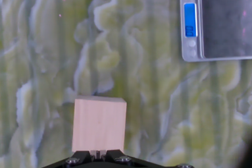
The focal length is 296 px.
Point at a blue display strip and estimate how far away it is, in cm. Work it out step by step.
Position in the image: (189, 20)
Edge pixels: (190, 3), (190, 36)
Span in the image = 36 - 3 = 33 px
Actual span ≈ 4.2 cm
Depth = focal length × actual span / span in the image = 296 × 4.2 / 33 = 37.7 cm
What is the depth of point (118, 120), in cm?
33.7
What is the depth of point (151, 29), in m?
0.395
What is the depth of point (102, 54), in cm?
39.5
